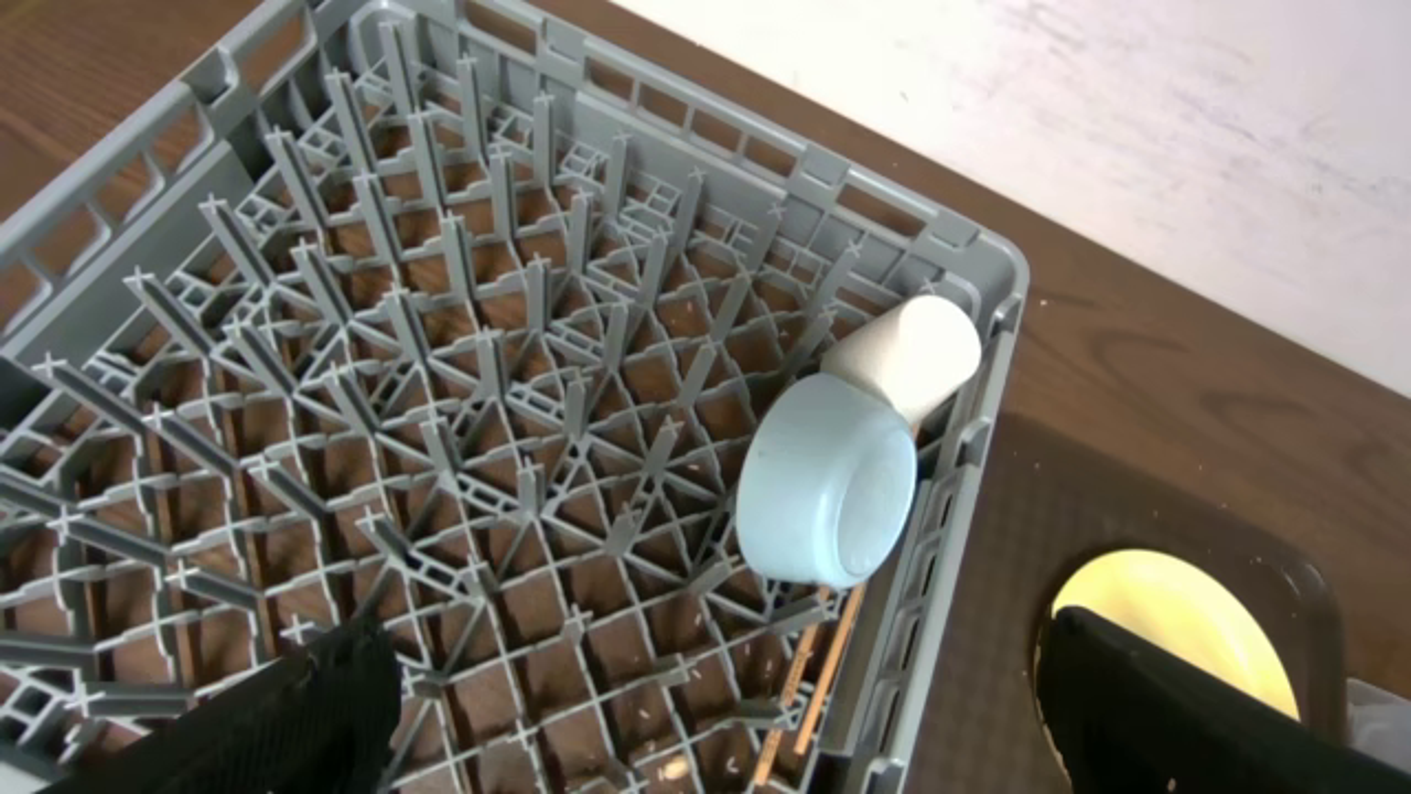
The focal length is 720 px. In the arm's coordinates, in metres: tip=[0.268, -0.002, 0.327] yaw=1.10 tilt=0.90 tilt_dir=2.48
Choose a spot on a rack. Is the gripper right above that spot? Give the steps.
Rack: pixel (442, 331)
Where the gripper would land: (562, 702)
Error right in the picture ≈ -0.097 m
Error up in the picture ≈ 0.218 m
Picture right, in the arm's axes = (cos(yaw), sin(yaw)) = (cos(1.10), sin(1.10)) = (0.454, 0.891)
Picture up, in the arm's axes = (-sin(yaw), cos(yaw)) = (-0.891, 0.454)
Move = error right × picture right + error up × picture up = -0.097 × (0.454, 0.891) + 0.218 × (-0.891, 0.454) = (-0.238, 0.013) m
Target = tip + move = (0.268, -0.002) + (-0.238, 0.013) = (0.030, 0.011) m
Length of the move = √((-0.238)² + 0.013²) = 0.238 m
Lined up (within 0.02 m)? 0.238 ≥ 0.02, so no
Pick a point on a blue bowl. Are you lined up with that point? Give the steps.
Blue bowl: pixel (827, 477)
Where the gripper would land: (562, 702)
Error right in the picture ≈ 0.111 m
Error up in the picture ≈ 0.100 m
Picture right, in the arm's axes = (cos(yaw), sin(yaw)) = (cos(1.10), sin(1.10)) = (0.454, 0.891)
Picture up, in the arm's axes = (-sin(yaw), cos(yaw)) = (-0.891, 0.454)
Move = error right × picture right + error up × picture up = 0.111 × (0.454, 0.891) + 0.100 × (-0.891, 0.454) = (-0.039, 0.144) m
Target = tip + move = (0.268, -0.002) + (-0.039, 0.144) = (0.229, 0.142) m
Length of the move = √((-0.039)² + 0.144²) = 0.149 m
Lined up (within 0.02 m)? 0.149 ≥ 0.02, so no
